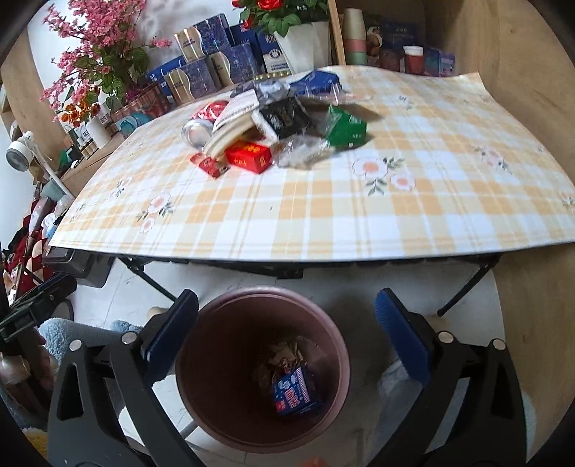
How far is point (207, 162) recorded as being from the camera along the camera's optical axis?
274 millimetres

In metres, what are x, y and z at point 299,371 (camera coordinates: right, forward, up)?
(0.022, 0.362, -0.272)

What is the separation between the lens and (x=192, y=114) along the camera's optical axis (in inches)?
19.46

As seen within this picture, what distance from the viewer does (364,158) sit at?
0.755 feet

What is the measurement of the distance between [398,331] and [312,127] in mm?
235

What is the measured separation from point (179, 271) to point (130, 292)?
11.75 inches

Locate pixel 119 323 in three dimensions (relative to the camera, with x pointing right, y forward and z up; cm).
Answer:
(-41.2, 38.8, -22.8)

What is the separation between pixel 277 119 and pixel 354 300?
1.827 feet

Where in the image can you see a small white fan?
(18, 156)

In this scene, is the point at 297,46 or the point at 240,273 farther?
the point at 240,273

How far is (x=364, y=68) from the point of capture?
474mm

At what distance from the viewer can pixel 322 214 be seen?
7.60 inches

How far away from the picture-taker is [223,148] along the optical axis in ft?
0.796

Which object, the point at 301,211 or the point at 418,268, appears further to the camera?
the point at 418,268

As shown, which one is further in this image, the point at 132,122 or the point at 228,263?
the point at 132,122

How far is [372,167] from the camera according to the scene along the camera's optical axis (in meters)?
0.219

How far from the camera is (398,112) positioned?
0.293 metres

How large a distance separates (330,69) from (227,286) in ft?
2.503
